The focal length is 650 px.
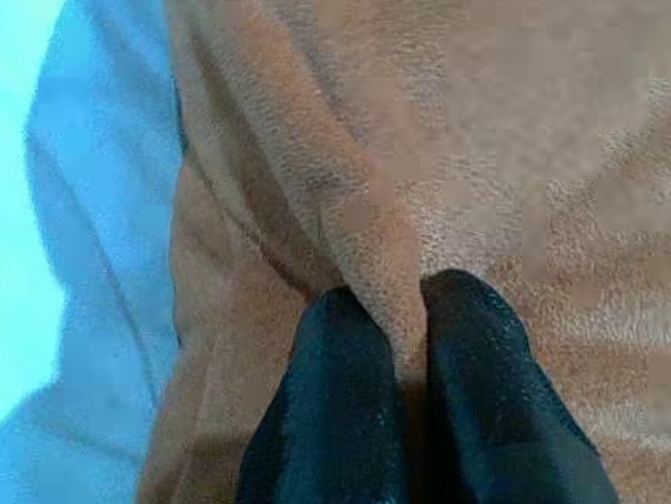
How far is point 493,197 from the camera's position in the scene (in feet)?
0.330

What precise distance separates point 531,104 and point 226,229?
0.057 metres

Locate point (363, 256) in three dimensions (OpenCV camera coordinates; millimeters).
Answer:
(4, 1, 84)

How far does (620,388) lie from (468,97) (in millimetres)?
52

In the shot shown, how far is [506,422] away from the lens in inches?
2.48

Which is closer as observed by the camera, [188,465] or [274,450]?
[274,450]

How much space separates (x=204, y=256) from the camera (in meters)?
0.122

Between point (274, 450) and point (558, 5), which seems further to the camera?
point (558, 5)

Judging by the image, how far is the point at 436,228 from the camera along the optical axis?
97 millimetres

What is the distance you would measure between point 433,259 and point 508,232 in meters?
0.014

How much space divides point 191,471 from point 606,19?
9.9cm

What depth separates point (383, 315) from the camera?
80 mm

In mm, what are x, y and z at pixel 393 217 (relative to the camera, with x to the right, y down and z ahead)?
(8, -5, 88)

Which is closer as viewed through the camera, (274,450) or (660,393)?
(274,450)

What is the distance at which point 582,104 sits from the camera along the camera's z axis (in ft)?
0.343

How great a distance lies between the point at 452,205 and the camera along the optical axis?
0.098 meters

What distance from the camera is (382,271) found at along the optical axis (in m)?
0.083

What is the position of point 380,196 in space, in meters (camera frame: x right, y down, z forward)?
(0.006, -0.008, 0.089)

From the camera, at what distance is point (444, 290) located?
0.084m

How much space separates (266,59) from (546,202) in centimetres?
4.9

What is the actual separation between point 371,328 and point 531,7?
0.204 ft
